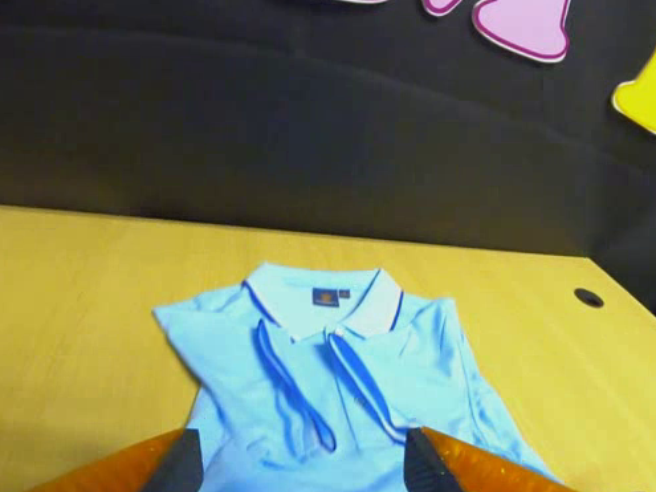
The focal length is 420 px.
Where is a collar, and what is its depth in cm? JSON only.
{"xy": [277, 283], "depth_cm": 43.5}
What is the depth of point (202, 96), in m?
0.38
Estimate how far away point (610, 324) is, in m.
0.48
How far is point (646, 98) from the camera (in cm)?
41.8
